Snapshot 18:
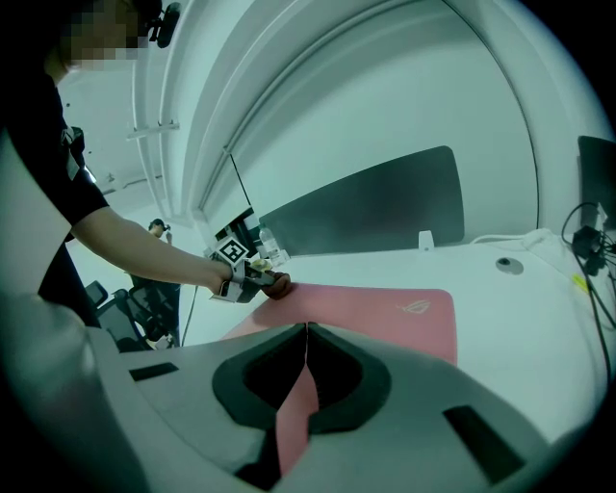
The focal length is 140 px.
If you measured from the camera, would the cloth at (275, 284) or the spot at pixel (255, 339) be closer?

spot at pixel (255, 339)

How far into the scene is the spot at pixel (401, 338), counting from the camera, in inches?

6.8

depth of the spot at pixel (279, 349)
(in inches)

2.9

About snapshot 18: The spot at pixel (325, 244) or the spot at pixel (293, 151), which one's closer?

spot at pixel (325, 244)

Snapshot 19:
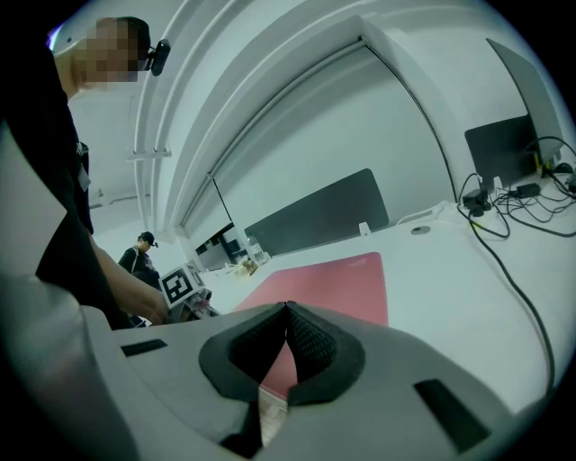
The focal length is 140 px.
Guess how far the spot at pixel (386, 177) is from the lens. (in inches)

23.9

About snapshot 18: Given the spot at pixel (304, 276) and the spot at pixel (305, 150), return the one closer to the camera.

spot at pixel (304, 276)

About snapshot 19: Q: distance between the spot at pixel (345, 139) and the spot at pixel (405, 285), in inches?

30.8

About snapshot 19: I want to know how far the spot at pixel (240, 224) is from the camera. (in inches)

54.3

